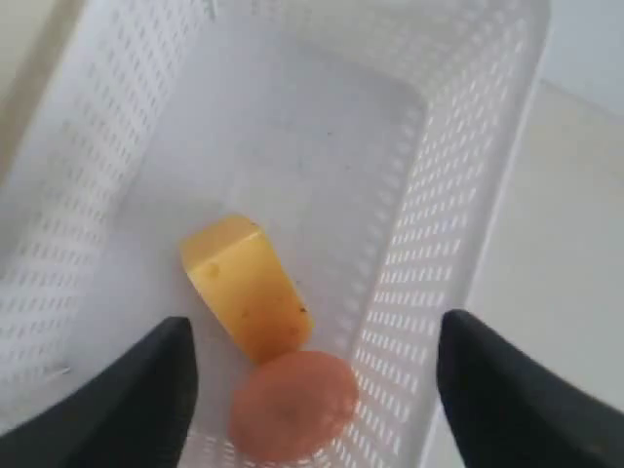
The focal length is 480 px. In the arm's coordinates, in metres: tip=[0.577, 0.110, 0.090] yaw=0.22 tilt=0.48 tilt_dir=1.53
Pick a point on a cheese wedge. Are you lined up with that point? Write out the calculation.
Cheese wedge: pixel (244, 287)
Where the gripper would land: (282, 315)
Error right in the picture ≈ -0.017 m
Error up in the picture ≈ 0.012 m
Picture right, in the arm's axes = (cos(yaw), sin(yaw)) = (cos(0.22), sin(0.22)) = (0.976, 0.218)
Picture up, in the arm's axes = (-sin(yaw), cos(yaw)) = (-0.218, 0.976)
Move = error right × picture right + error up × picture up = -0.017 × (0.976, 0.218) + 0.012 × (-0.218, 0.976) = (-0.019, 0.008) m
New position = tip + move = (0.577, 0.110) + (-0.019, 0.008) = (0.558, 0.118) m
Distance to move = √((-0.019)² + 0.008²) = 0.021 m
Lined up (within 0.02 m)? 0.021 ≥ 0.02, so no
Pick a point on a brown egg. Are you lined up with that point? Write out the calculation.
Brown egg: pixel (292, 406)
Where the gripper would land: (282, 315)
Error right in the picture ≈ 0.004 m
Error up in the picture ≈ -0.034 m
Picture right, in the arm's axes = (cos(yaw), sin(yaw)) = (cos(0.22), sin(0.22)) = (0.976, 0.218)
Picture up, in the arm's axes = (-sin(yaw), cos(yaw)) = (-0.218, 0.976)
Move = error right × picture right + error up × picture up = 0.004 × (0.976, 0.218) + (-0.034) × (-0.218, 0.976) = (0.011, -0.032) m
New position = tip + move = (0.577, 0.110) + (0.011, -0.032) = (0.588, 0.078) m
Distance to move = √(0.011² + (-0.032)²) = 0.034 m
Lined up (within 0.02 m)? 0.034 ≥ 0.02, so no
